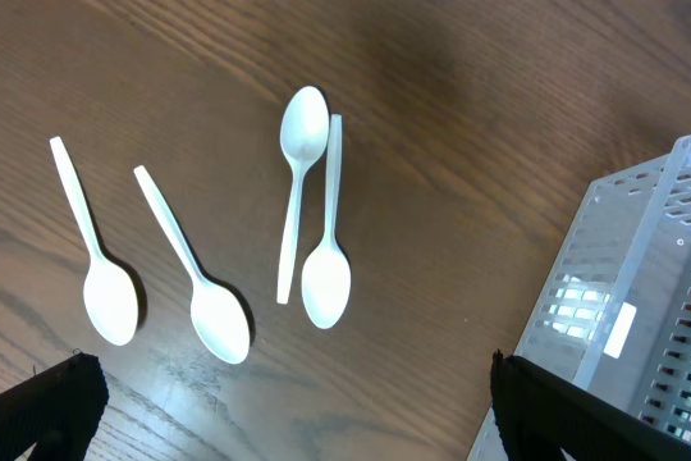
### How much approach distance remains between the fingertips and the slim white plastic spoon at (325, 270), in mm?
Approximately 202 mm.

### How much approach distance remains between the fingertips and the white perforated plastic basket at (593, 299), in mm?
Approximately 159 mm.

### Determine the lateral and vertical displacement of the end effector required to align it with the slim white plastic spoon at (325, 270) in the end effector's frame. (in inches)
In the gripper frame, pointing the fingers straight at the slim white plastic spoon at (325, 270) calls for a shift of 1.0 in to the right and 3.7 in down.

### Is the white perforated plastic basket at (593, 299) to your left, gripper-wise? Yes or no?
no

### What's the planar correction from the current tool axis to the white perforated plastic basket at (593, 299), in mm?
It's 203 mm to the right and 91 mm down in the gripper's frame.

